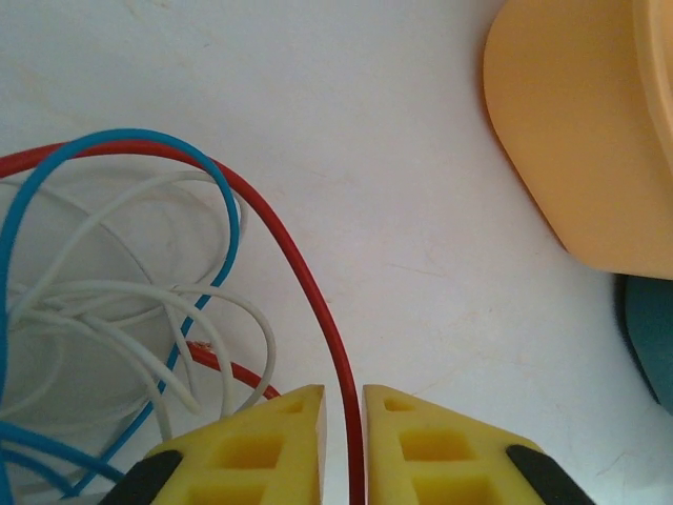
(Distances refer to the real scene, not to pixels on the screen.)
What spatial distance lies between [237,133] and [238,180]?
0.60 inches

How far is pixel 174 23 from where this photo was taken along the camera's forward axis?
105 mm

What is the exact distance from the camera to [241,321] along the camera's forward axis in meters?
0.116

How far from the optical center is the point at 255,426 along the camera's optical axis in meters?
0.072

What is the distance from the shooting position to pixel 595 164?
14.6cm

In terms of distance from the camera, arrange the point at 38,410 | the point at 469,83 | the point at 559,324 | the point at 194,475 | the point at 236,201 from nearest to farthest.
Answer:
the point at 194,475 < the point at 38,410 < the point at 236,201 < the point at 469,83 < the point at 559,324

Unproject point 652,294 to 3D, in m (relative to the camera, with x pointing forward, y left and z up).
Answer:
(0.215, -0.166, -0.022)

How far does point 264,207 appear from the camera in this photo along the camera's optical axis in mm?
113

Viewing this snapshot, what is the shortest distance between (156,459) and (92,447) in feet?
0.155

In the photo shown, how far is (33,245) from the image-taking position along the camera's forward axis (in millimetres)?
89

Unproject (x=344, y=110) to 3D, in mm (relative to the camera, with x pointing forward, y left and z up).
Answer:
(134, -2, 46)

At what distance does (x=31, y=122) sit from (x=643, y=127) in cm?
16.3

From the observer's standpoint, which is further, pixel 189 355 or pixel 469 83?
pixel 469 83

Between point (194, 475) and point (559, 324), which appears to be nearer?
point (194, 475)

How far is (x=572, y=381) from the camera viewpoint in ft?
0.700

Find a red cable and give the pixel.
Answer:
(305, 275)

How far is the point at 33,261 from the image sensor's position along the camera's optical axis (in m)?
0.089

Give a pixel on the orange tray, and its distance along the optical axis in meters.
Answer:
[568, 126], 0.143 meters

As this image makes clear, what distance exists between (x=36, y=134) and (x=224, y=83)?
0.152 ft
